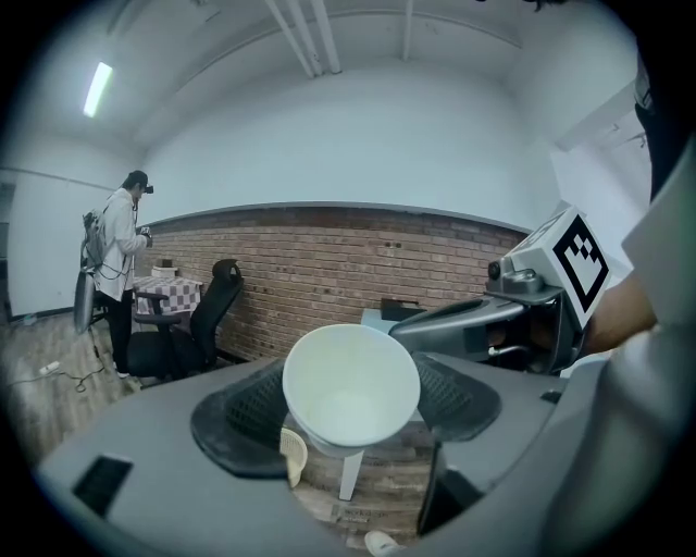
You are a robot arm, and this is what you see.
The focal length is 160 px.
Q: How far back from the lens is the spot at (465, 293)?
A: 39.0 in
Q: which one is more distant the spot at (426, 324) or the spot at (347, 305)
A: the spot at (347, 305)
Q: Would the spot at (318, 255) be more than 20 in from the camera in this shot? Reply YES or NO.
A: YES
